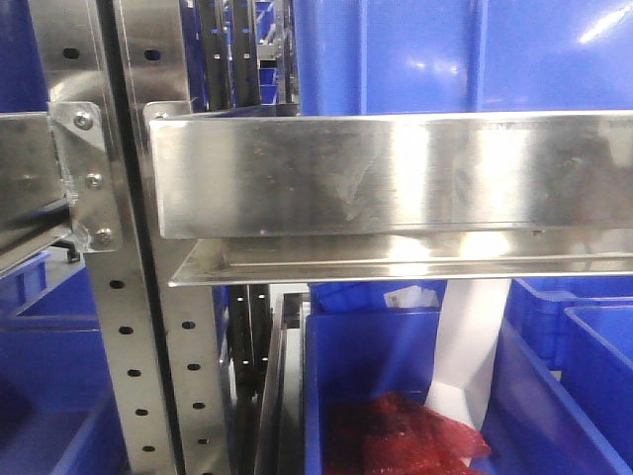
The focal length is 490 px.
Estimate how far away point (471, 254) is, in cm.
32.8
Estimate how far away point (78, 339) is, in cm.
88.9
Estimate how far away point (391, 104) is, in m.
0.287
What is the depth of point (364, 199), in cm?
28.5
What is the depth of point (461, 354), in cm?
88.2
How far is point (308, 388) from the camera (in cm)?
69.8
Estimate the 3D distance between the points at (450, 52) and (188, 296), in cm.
31.0
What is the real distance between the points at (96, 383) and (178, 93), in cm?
71.6
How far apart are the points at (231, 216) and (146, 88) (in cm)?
16.8
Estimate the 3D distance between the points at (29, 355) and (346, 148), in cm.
86.4
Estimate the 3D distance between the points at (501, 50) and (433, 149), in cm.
7.1
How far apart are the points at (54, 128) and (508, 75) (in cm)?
33.6
